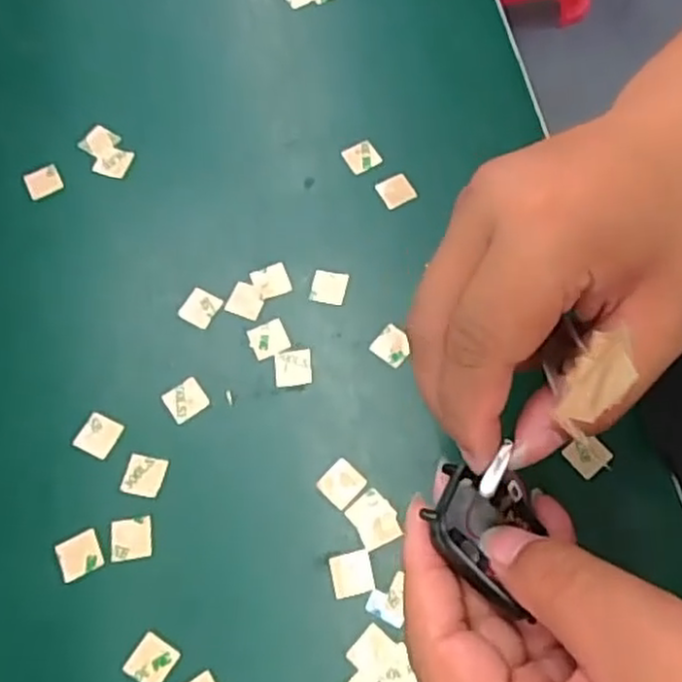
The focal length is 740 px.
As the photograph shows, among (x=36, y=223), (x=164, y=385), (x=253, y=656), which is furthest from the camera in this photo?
(x=36, y=223)

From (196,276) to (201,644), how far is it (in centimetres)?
15.2

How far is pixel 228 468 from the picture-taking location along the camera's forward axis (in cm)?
31.4

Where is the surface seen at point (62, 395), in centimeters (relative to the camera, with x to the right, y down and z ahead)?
(-11.5, 2.2, 33.2)

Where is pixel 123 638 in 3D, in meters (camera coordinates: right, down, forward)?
(-0.078, 0.110, 0.294)

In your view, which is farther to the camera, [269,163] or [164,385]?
[269,163]

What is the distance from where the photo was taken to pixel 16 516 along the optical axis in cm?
31.6

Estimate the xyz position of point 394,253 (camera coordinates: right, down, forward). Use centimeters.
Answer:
(2.6, -4.1, 33.8)

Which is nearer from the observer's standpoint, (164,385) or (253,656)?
(253,656)

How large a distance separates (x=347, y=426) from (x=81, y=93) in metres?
0.227

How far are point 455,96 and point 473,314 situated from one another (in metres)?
0.204

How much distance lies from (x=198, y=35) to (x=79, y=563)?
10.60 inches

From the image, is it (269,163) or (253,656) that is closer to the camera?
(253,656)

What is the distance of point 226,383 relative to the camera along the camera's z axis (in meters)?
0.326

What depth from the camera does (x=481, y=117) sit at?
0.360 meters

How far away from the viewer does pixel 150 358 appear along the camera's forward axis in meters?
0.335

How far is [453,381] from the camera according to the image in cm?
21.0

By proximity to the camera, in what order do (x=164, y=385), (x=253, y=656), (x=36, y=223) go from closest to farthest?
(x=253, y=656)
(x=164, y=385)
(x=36, y=223)

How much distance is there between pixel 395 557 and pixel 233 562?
0.063m

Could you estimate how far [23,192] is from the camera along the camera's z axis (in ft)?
1.227

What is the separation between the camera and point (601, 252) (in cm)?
19.4

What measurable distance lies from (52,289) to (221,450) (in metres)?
0.111

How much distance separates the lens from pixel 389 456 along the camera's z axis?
1.012 ft
